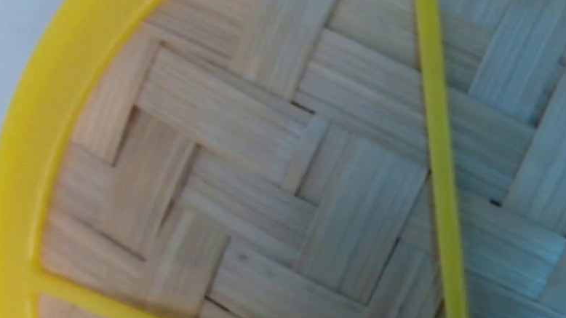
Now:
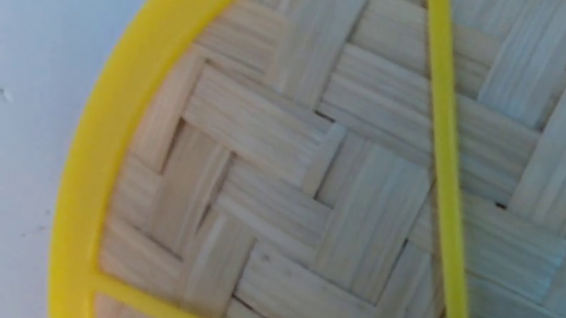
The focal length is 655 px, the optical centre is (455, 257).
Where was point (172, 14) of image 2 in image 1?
out of view
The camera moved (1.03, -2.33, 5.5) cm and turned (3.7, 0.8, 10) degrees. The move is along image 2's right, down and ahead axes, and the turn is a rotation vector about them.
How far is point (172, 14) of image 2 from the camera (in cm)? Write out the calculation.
Match in image 1: out of view, so can't triangulate
Depth ≈ 13.5 cm
